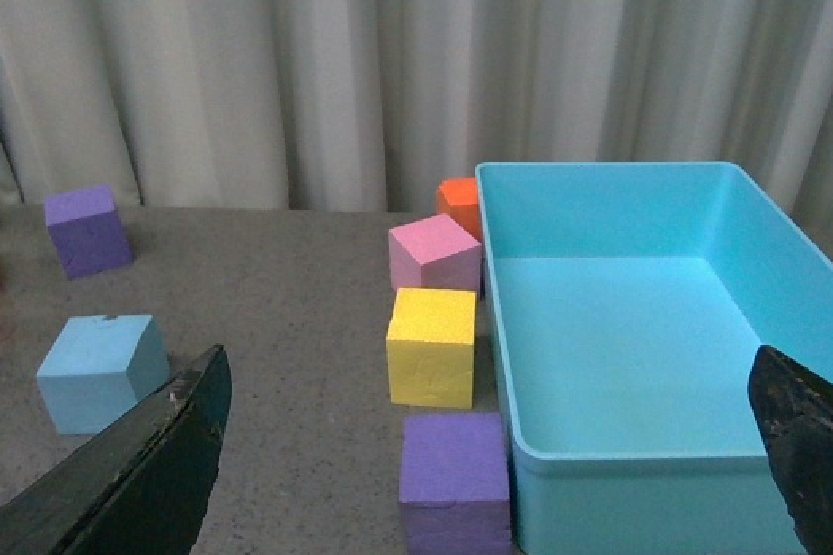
After a horizontal mirror of the image, is the blue block seen at <104, 363> found to the left or right of the yellow block seen at <430, 339>?
=> right
Were this image turned on its side counterclockwise, would the blue block seen at <104, 363> be shown below or above the yellow block seen at <430, 339>?
=> below
With the gripper at the image centre, which of its sides is more likely to bump the turquoise bin seen at <641, 277>, right or left?
=> right
To find the turquoise bin seen at <641, 277> in a copy of this photo rotated 180 degrees, should you look on the right or left?
=> left
